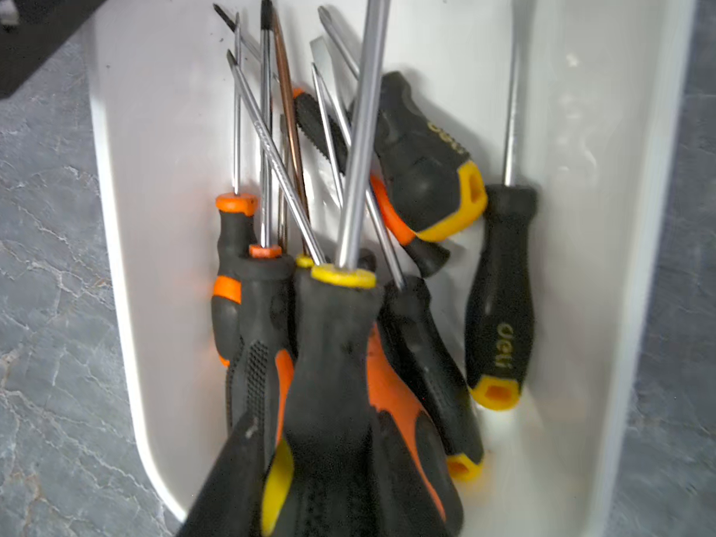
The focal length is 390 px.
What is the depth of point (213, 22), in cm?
16.3
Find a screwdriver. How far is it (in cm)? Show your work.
Pixel: (431, 175)
Endpoints: (383, 176), (450, 136)
Size in the image = sqrt((450 - 383)**2 + (176 - 136)**2) = 78 px
True size ~ 2.7 cm
Depth = focal length * true size / size in the image = 390 * 2.7 / 78 = 13.5 cm
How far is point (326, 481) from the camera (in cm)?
6.4
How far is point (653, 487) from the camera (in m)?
0.175
